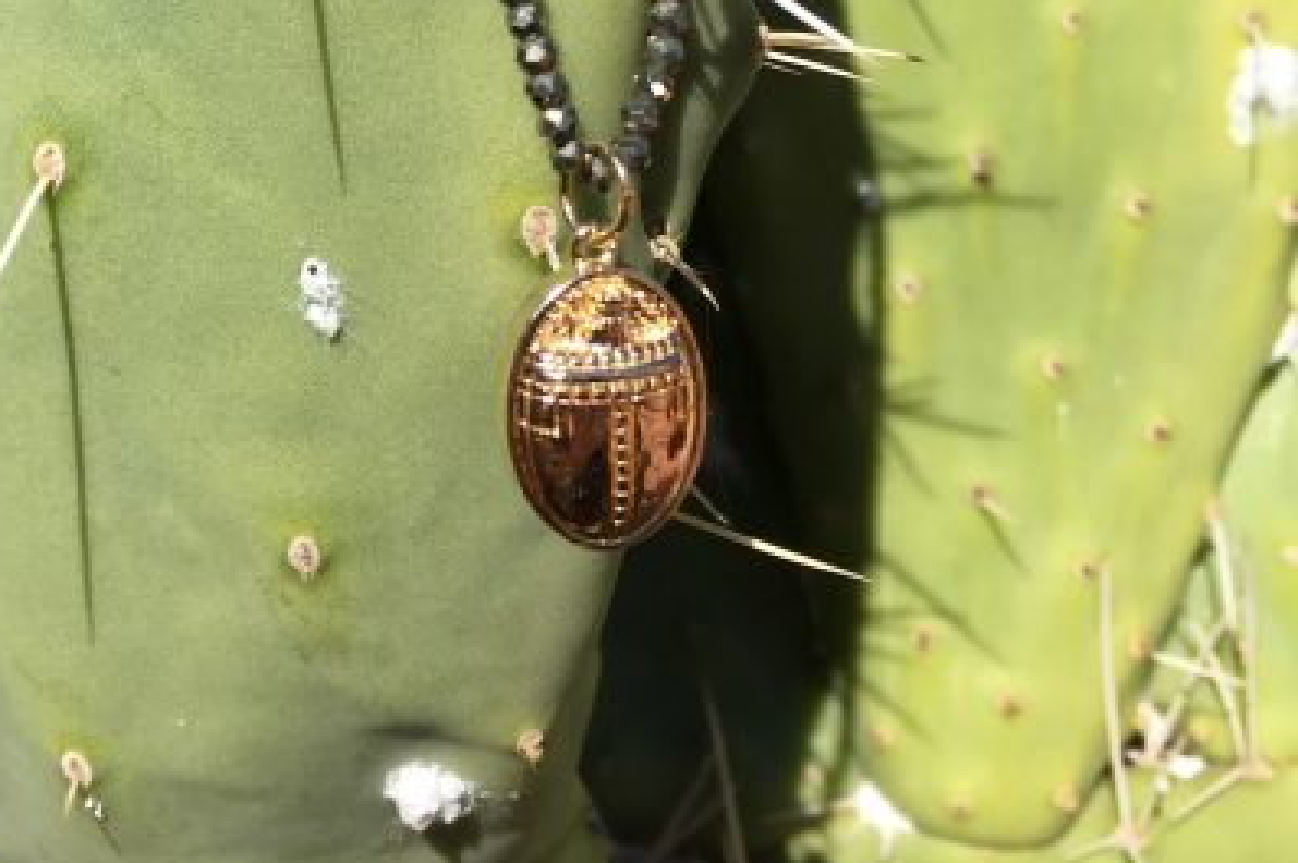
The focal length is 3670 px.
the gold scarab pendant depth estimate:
31.0 centimetres
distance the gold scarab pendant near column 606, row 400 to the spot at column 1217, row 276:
12.8 centimetres
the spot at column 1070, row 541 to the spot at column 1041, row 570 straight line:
0.5 centimetres
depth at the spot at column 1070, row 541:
41.5 centimetres
